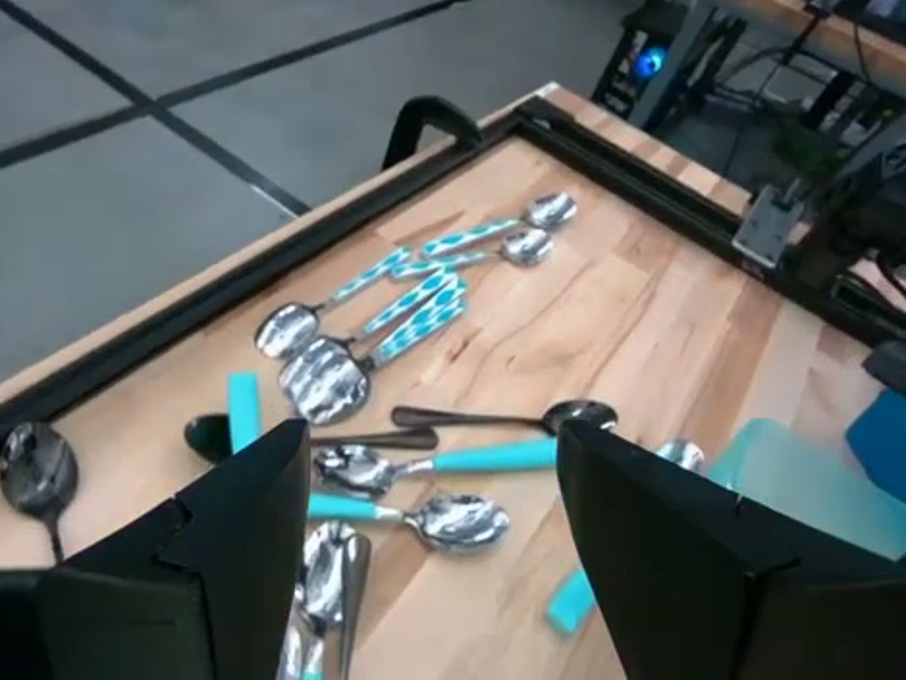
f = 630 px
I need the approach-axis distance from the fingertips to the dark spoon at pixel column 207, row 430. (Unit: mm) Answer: Roughly 243 millimetres.
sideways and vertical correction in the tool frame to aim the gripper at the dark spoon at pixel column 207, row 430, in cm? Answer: The gripper should go 11.6 centimetres left and 12.7 centimetres down.
